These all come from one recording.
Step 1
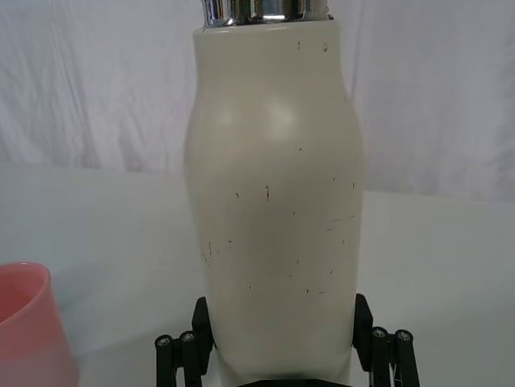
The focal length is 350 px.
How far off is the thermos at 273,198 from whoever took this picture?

Close to 106 millimeters.

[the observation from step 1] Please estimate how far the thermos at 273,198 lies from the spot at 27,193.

Roughly 628 millimeters in a straight line.

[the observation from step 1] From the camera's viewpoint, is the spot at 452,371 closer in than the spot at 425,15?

Yes.

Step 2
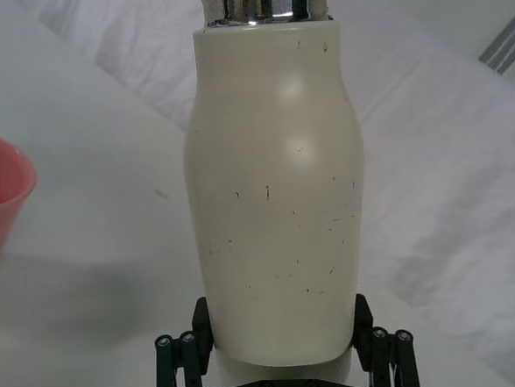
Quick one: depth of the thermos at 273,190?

Around 106 millimeters.

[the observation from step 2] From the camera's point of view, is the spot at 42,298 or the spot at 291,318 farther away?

The spot at 42,298 lies farther out.

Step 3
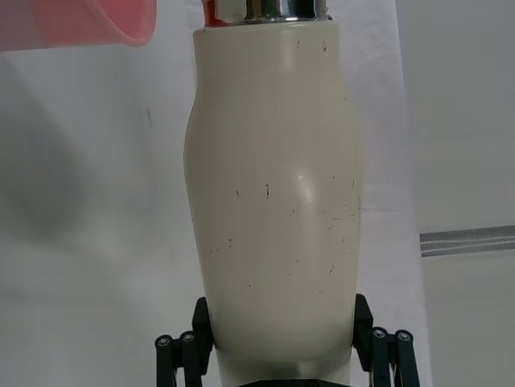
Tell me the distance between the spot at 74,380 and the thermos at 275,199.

Somewhere around 172 millimeters.

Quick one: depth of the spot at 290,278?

Approximately 120 millimeters.

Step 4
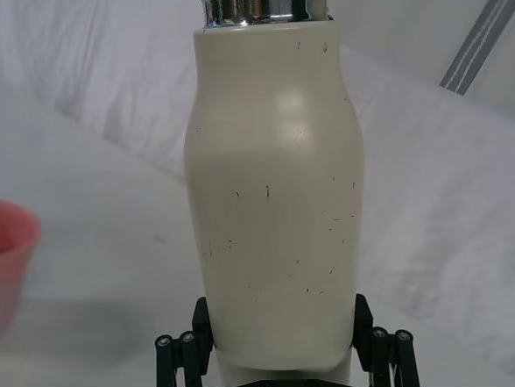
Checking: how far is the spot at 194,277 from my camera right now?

401 millimeters, roughly.

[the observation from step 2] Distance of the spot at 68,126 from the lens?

Estimated at 402 millimeters.

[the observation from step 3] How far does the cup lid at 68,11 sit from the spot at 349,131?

Looks like 93 millimeters.

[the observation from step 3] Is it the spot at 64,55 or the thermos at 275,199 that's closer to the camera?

The thermos at 275,199.

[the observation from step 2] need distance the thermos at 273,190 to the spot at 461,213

The distance is about 483 millimeters.

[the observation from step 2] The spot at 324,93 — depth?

Close to 104 millimeters.

